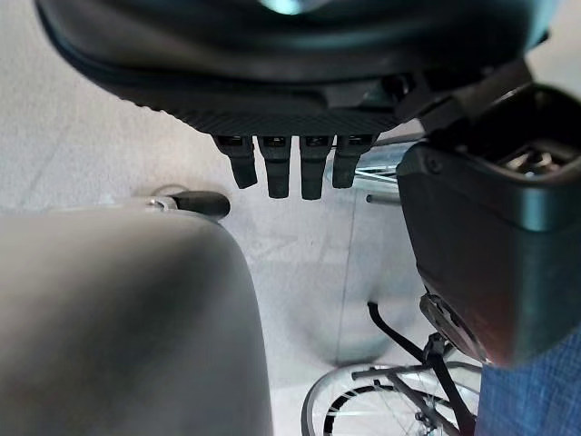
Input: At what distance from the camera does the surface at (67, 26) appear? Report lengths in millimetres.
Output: 45 millimetres
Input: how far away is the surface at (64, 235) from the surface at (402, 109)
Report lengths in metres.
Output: 0.133 metres
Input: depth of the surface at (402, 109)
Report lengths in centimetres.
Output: 6.1 centimetres
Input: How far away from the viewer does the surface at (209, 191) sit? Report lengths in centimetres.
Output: 55.4 centimetres
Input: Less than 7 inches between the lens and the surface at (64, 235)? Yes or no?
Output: Yes
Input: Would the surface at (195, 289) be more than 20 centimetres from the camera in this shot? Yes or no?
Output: No
